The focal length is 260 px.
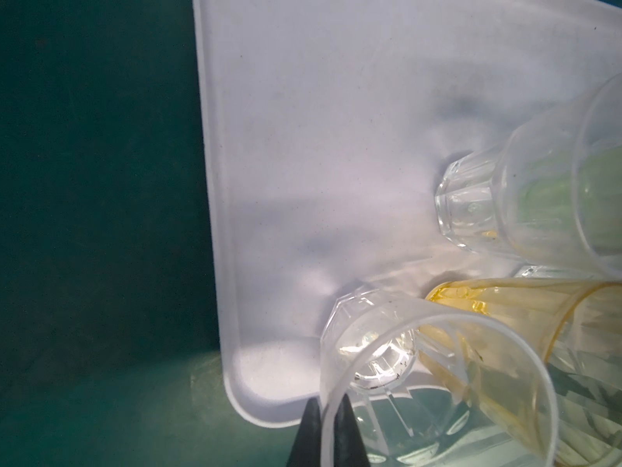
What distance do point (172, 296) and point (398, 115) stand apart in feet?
0.568

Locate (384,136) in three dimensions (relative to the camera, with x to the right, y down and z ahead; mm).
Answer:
(49, -58, 173)

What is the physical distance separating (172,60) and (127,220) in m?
0.082

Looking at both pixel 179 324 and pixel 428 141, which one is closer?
pixel 179 324

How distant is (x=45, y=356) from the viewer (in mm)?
132

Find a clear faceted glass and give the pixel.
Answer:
[377,364]

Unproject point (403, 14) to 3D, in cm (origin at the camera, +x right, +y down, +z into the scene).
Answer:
(6.1, -13.1, 17.7)

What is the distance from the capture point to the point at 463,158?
188 mm

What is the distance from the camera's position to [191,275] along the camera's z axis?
148mm

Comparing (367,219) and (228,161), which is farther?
(367,219)

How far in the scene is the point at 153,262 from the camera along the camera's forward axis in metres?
0.144

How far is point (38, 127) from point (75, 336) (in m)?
0.095

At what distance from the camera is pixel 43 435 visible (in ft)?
0.428

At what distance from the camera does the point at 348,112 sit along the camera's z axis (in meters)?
0.168

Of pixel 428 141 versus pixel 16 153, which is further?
pixel 428 141

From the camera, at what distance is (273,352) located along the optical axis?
0.157 meters

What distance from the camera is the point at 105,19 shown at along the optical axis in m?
0.141

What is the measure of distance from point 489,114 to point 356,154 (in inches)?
4.47
